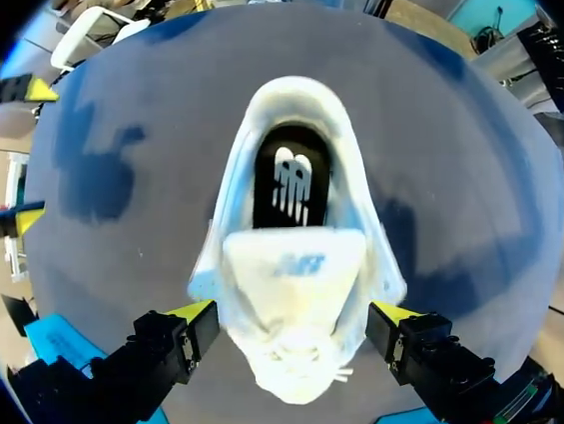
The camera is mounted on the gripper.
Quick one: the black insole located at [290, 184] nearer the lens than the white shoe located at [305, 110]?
No
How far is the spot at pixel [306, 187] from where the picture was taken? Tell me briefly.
Depth: 16.1 centimetres.
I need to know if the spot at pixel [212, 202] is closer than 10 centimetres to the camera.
No
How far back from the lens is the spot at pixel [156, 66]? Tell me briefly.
21.8 centimetres.
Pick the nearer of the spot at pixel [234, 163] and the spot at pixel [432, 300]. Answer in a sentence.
It looks like the spot at pixel [234, 163] is nearer.
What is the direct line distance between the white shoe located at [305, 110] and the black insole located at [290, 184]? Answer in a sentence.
That's roughly 7.1 centimetres.
